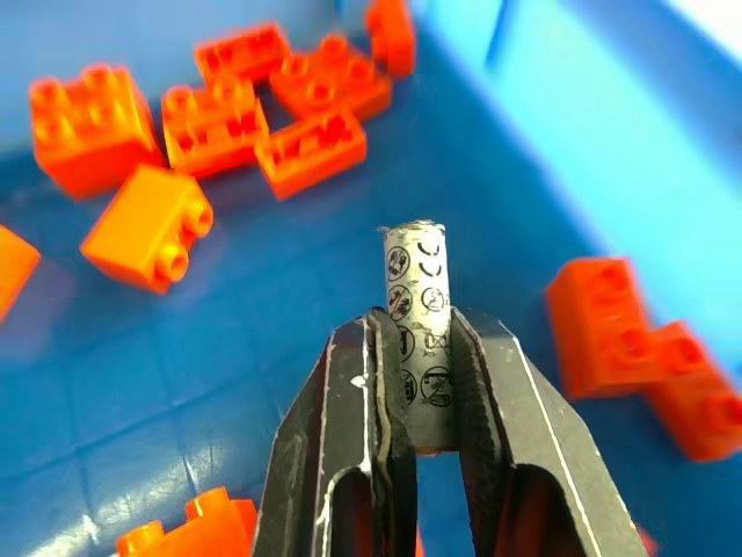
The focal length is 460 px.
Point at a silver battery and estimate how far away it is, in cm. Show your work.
Location: (419, 298)
Edge pixels: (414, 222), (427, 451)
Size in the image = √((427 - 414)² + (451 - 222)²) = 229 px
Actual size ≈ 4.5 cm
Depth = focal length × actual size / size in the image = 460 × 4.5 / 229 = 9.0 cm
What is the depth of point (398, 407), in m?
0.069
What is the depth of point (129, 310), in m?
0.136
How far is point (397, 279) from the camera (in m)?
0.095
